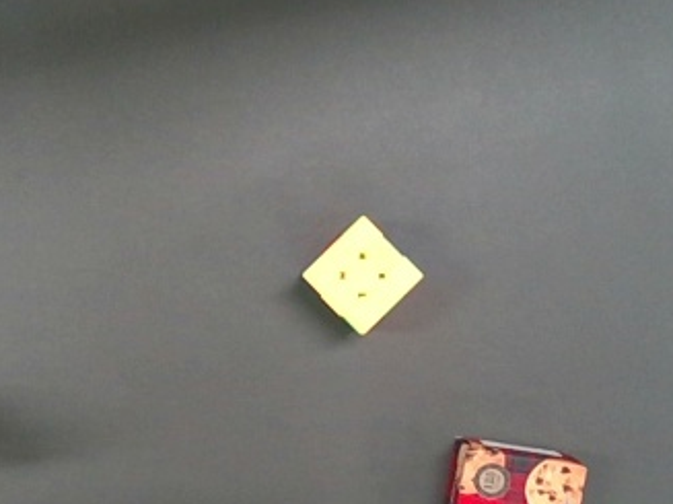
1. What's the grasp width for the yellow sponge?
2.2 inches.
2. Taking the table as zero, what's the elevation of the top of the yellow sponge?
2.2 inches.
